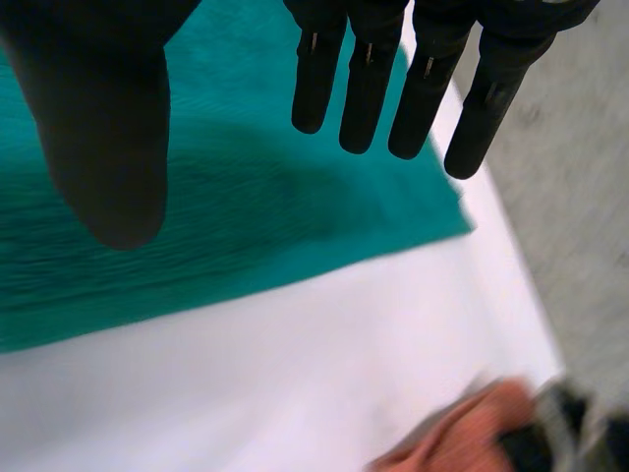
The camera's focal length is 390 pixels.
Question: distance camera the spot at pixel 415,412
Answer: about 24.7 centimetres

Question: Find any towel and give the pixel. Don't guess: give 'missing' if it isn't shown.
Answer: 247,206

